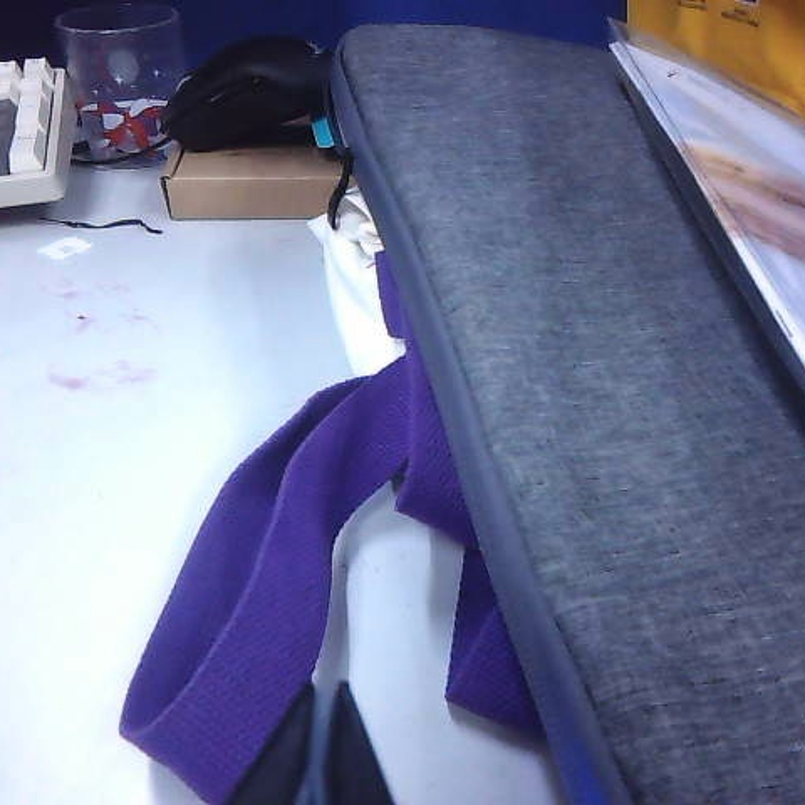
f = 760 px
Q1. how far left-right is the grey sleeve at x=604, y=384 relative to the hand
Round it. Say it as you would aloud.
A1. three inches right

Q2. Suppose you drive the end effector forward by 3 inches. Would you still come up short of the grey sleeve at x=604, y=384?
A2. yep

